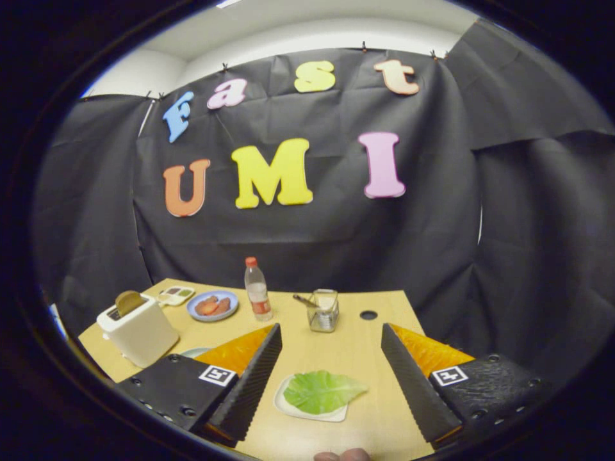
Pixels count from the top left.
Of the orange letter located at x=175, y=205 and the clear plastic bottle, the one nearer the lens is the clear plastic bottle.
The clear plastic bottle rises 218 mm from the table.
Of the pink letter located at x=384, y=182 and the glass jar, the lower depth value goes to the glass jar.
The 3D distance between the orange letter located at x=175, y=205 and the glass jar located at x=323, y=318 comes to 972 mm.
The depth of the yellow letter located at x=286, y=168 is 798 mm.
